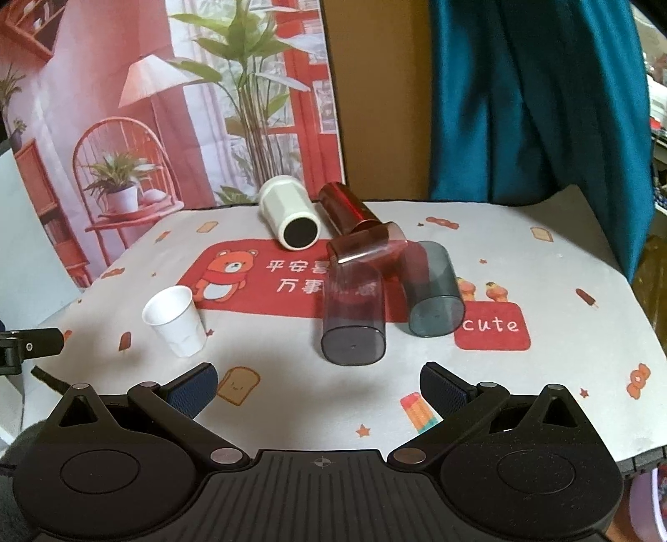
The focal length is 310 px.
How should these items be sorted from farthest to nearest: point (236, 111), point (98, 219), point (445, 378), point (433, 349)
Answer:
point (98, 219) > point (236, 111) > point (433, 349) > point (445, 378)

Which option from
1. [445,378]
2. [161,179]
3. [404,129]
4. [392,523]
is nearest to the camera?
[392,523]

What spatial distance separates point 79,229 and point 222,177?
0.648 m

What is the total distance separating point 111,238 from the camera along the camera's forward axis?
0.936 metres

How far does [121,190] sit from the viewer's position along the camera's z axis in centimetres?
81.8

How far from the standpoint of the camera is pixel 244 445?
0.831 ft

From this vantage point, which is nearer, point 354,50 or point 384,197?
point 354,50

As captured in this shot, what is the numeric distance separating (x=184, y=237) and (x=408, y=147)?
504mm

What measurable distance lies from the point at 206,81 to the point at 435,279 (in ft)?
2.456

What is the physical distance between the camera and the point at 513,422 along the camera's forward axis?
75 mm

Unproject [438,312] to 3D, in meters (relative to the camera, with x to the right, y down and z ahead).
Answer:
(0.116, 0.022, 0.297)

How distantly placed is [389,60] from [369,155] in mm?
248

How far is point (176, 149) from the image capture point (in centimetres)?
75.4

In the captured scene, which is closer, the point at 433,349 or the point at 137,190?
the point at 433,349

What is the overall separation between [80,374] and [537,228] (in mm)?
776

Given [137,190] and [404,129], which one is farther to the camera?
[137,190]

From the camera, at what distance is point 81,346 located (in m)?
0.371

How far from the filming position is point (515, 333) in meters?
0.304

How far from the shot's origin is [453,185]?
1.813ft

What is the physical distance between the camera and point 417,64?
44.5cm

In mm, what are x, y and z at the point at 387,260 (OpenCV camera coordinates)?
(79, -37, 373)

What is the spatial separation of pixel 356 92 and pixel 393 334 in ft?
1.873

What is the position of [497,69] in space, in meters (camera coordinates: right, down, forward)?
(0.274, -0.348, 0.336)
